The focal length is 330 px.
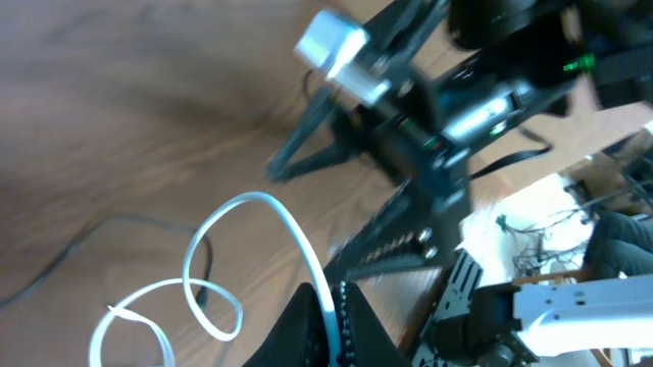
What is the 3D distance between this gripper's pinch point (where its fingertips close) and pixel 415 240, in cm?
9.5

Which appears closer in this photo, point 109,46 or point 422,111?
point 422,111

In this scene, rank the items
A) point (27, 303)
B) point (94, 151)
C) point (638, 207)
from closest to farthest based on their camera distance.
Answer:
point (27, 303)
point (94, 151)
point (638, 207)

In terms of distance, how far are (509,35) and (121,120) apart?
437 millimetres

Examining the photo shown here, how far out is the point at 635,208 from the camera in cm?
282.6

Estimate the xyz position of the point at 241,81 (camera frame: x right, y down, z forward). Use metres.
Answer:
(-0.150, -0.176, 0.565)

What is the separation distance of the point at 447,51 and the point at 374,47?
0.775 meters

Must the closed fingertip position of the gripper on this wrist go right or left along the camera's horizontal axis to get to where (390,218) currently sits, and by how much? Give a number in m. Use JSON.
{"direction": "right", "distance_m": 0.031}

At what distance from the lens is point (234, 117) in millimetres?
519

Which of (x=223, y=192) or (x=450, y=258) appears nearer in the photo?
(x=450, y=258)

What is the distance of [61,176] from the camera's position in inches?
14.03

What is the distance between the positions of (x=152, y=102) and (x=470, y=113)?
16.81 inches

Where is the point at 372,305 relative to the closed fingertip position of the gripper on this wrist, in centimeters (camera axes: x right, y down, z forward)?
(6.6, 14.5, 39.3)

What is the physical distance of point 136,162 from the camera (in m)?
0.406

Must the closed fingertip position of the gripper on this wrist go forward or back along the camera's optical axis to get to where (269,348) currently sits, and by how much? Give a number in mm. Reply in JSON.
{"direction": "back", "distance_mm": 36}

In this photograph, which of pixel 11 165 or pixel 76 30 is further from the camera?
pixel 76 30

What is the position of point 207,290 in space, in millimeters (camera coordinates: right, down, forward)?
(-139, 122, 379)

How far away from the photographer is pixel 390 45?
0.153m

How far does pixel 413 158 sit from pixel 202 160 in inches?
14.04

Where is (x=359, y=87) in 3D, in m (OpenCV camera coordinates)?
(0.014, -0.045, 0.153)

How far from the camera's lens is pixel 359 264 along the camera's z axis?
0.583 feet

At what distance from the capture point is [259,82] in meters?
0.588

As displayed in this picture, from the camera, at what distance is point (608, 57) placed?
16.5 cm

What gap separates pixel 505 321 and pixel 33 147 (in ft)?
1.839

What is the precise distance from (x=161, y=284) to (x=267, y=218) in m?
0.157

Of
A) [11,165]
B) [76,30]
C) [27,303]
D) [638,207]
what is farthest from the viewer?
[638,207]

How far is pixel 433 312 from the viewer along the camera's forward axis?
0.517 metres
